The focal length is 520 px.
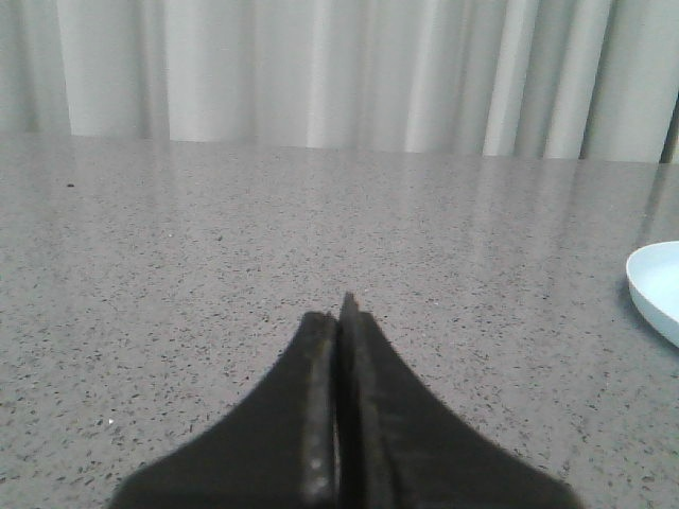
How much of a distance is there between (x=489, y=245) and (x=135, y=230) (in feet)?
0.901

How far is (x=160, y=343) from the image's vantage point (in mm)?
267

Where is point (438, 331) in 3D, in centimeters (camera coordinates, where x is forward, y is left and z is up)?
(28.9, -5.4, -5.6)

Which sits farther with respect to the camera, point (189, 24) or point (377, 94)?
point (377, 94)

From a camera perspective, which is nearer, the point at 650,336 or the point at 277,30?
the point at 650,336

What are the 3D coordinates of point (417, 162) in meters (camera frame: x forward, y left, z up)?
(0.649, -0.096, 0.085)

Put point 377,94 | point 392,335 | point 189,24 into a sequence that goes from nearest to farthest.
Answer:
point 392,335 < point 189,24 < point 377,94

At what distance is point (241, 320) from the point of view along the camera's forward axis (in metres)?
0.290

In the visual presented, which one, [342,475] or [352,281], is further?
[352,281]

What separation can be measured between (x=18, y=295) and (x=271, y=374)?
0.918ft

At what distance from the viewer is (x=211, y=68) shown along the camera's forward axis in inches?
26.03

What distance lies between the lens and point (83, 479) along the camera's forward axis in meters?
0.187

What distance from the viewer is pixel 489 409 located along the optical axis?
0.763ft

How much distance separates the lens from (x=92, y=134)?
2.231 ft

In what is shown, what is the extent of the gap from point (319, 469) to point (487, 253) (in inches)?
13.78

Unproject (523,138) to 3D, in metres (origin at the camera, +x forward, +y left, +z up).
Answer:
(0.715, -0.250, 0.127)

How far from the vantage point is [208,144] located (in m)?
0.680

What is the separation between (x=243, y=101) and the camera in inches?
27.17

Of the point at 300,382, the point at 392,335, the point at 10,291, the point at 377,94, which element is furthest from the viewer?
the point at 377,94

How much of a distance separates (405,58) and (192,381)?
539 millimetres

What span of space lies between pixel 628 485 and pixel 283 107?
58.9 cm

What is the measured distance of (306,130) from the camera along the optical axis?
69.5 cm

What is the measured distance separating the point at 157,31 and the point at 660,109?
2.169ft
